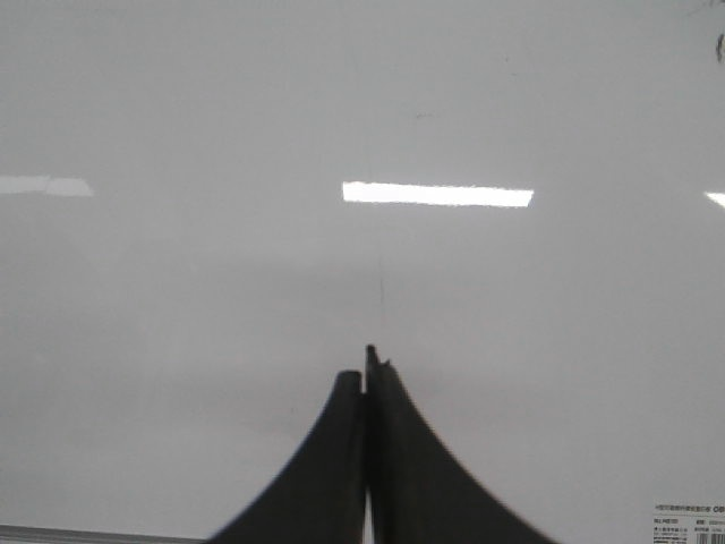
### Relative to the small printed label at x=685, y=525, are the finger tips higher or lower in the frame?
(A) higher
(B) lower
A

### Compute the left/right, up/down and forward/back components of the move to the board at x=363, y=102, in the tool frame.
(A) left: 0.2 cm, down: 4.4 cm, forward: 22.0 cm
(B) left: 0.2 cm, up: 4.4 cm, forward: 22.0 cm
B

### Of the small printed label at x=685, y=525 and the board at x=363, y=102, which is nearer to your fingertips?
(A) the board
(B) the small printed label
A

